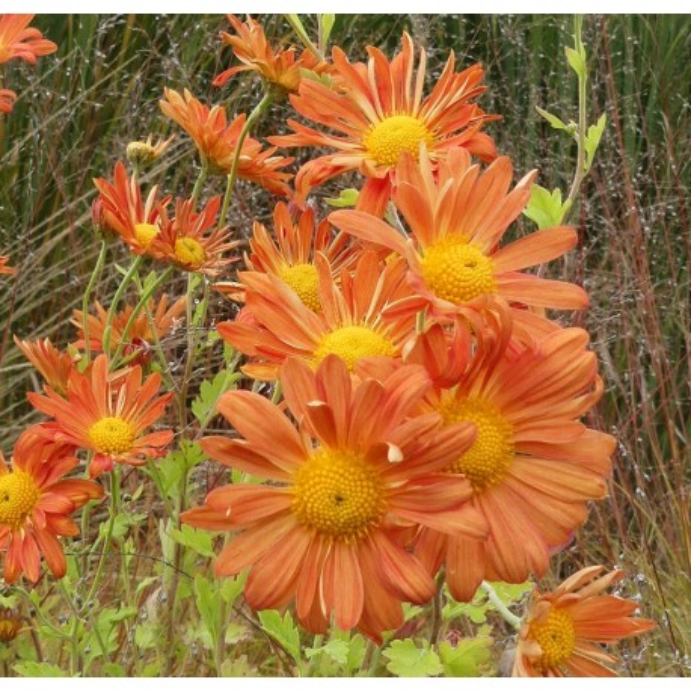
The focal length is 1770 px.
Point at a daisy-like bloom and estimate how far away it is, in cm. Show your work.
Location: (334, 495)
Edges: (304, 625), (364, 380)
Apparent span = sqrt((364 - 304)^2 + (625 - 380)^2) = 252 px
Physical span: about 5.2 cm
Depth = focal length * physical span / apparent span = 1770 * 5.2 / 252 = 36.5 cm
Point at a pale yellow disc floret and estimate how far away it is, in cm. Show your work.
Location: (338, 495)
Edges: (304, 463), (376, 527)
Apparent span = sqrt((376 - 304)^2 + (527 - 463)^2) = 96 px
Physical span: about 2.0 cm
Depth = focal length * physical span / apparent span = 1770 * 2.0 / 96 = 36.9 cm
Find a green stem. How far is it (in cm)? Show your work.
Location: (580, 124)
Edges: (565, 222), (581, 17)
Apparent span = sqrt((581 - 565)^2 + (222 - 17)^2) = 206 px
Physical span: about 5.2 cm
Depth = focal length * physical span / apparent span = 1770 * 5.2 / 206 = 44.7 cm
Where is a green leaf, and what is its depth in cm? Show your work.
Location: (207, 605)
Edges: (199, 574), (214, 640)
Apparent span = sqrt((214 - 199)^2 + (640 - 574)^2) = 68 px
Physical span: about 1.9 cm
Depth = focal length * physical span / apparent span = 1770 * 1.9 / 68 = 49.5 cm
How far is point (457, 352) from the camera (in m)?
0.362
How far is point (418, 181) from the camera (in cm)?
38.8
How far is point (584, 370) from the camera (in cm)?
36.8
